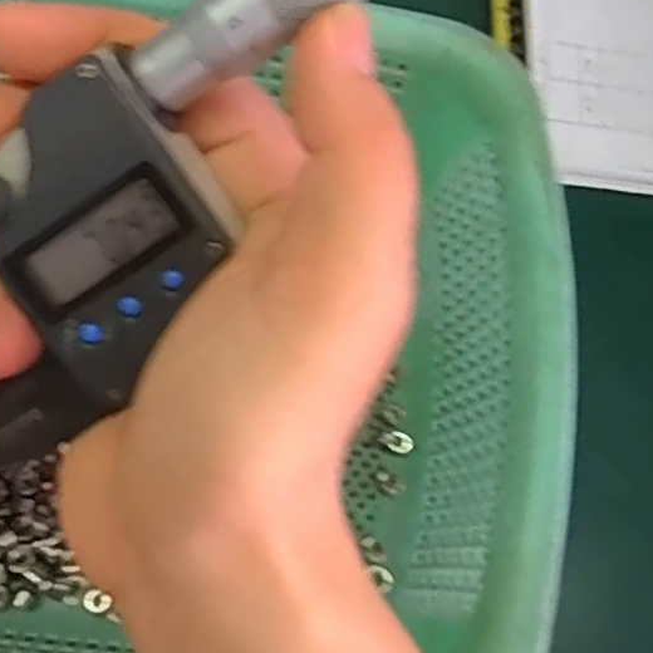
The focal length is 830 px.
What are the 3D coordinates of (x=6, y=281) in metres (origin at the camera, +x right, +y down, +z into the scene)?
(-0.060, -0.008, 0.156)

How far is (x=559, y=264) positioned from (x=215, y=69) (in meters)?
0.134

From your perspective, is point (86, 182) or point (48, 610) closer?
point (86, 182)

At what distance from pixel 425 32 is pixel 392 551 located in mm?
171

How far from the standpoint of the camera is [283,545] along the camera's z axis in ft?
0.461

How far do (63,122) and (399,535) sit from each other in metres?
0.188

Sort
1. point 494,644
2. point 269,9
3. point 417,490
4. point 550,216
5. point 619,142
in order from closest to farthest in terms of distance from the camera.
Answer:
1. point 269,9
2. point 494,644
3. point 550,216
4. point 417,490
5. point 619,142

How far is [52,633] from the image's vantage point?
26.5cm

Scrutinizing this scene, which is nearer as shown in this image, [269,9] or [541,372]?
[269,9]

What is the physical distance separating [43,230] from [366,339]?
0.063m

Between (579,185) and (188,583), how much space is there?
263 millimetres

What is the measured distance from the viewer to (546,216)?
249 mm

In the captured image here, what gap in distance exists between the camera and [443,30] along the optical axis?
26.4cm

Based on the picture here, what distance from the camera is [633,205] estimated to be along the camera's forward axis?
1.135 feet

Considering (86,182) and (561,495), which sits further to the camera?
(561,495)

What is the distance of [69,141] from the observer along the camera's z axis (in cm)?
14.5

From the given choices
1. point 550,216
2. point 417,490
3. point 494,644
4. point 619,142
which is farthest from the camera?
point 619,142

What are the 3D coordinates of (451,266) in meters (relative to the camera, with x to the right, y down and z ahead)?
(0.045, -0.022, 0.303)

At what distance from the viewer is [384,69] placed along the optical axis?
282 mm

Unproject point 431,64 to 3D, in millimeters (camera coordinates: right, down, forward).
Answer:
(35, -88, 273)

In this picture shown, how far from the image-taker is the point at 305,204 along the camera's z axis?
0.448ft

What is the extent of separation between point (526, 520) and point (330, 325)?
0.118 metres

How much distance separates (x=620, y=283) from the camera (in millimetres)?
344
